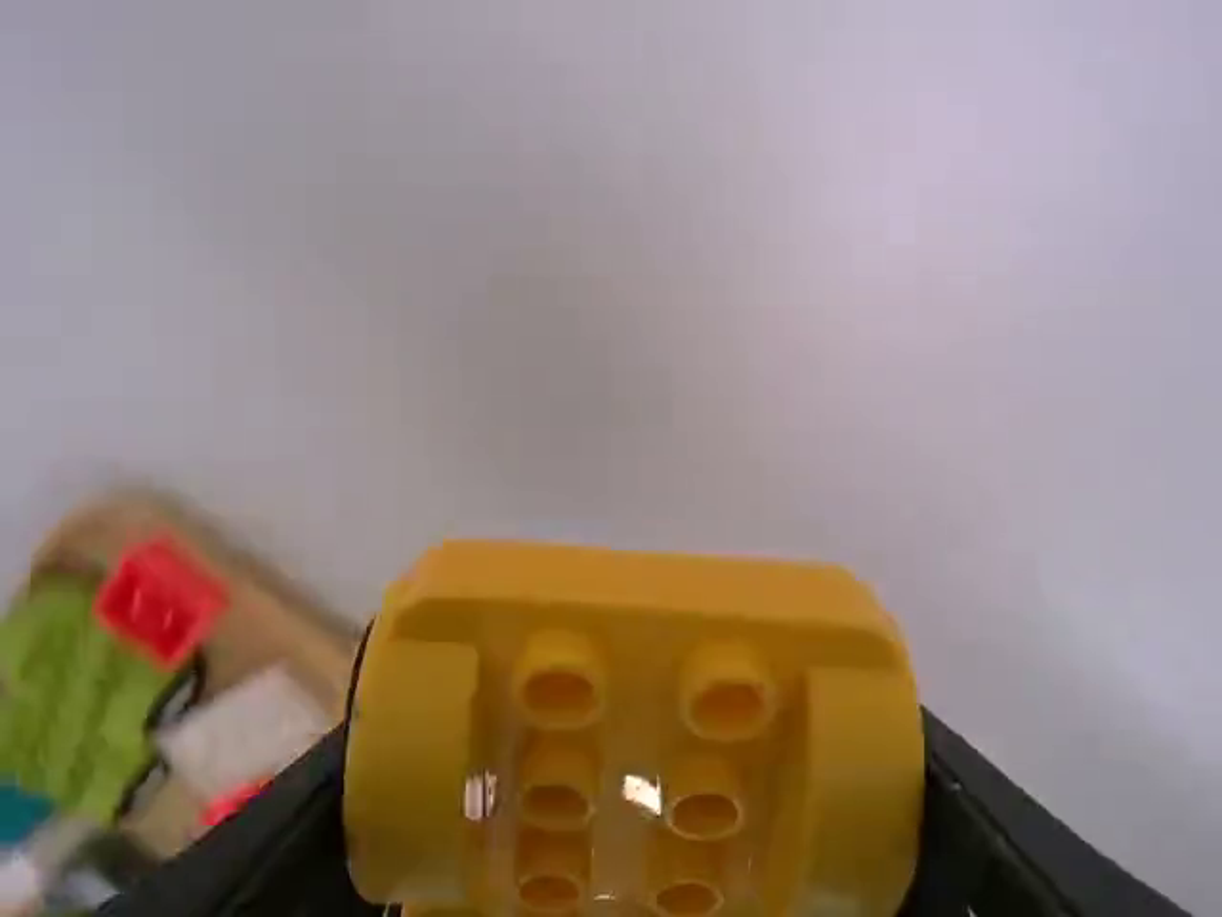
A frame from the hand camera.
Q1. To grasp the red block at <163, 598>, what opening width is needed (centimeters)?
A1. That'd be about 3.6 cm.

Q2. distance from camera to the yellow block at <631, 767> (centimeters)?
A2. About 7.4 cm from the camera.

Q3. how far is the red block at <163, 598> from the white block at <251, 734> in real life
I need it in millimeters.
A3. roughly 63 mm

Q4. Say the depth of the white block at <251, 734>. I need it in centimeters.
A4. Roughly 26.8 cm.

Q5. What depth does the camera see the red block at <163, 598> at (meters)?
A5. That's 0.240 m.

